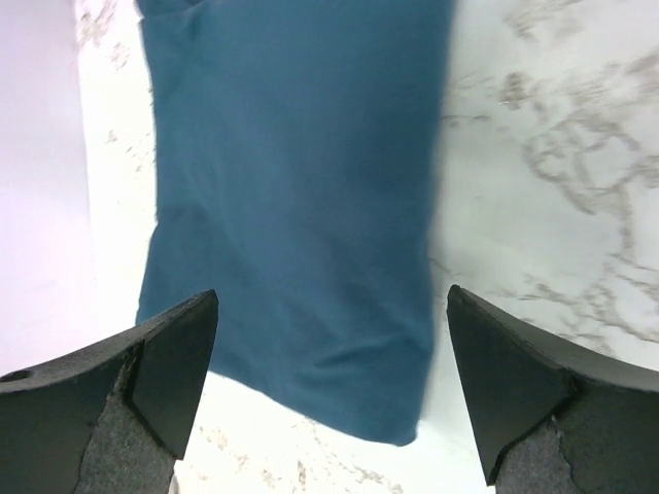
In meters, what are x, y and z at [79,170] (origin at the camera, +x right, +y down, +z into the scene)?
(-0.305, -0.094, 0.478)

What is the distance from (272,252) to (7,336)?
1.519 feet

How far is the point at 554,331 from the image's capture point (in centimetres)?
15.7

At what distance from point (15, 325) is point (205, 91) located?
44.1 cm

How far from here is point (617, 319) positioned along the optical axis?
0.465 ft

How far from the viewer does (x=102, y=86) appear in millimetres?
406

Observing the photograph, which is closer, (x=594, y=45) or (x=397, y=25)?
(x=594, y=45)

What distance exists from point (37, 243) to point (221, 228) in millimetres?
358

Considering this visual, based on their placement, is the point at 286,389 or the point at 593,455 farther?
the point at 286,389

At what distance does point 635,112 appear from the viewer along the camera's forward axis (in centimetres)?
12.7

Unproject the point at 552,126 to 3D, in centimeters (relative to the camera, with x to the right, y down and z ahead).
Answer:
(7.8, -4.4, 14.4)

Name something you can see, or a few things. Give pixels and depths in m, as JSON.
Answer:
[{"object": "teal shirt", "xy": [299, 206], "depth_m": 0.204}]

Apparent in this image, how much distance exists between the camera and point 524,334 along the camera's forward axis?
99 mm

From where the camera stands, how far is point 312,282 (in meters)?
0.20

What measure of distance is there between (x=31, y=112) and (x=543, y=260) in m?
0.51

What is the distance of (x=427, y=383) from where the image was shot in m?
0.20

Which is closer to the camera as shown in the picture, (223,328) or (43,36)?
(223,328)

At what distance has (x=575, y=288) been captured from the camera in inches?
5.87
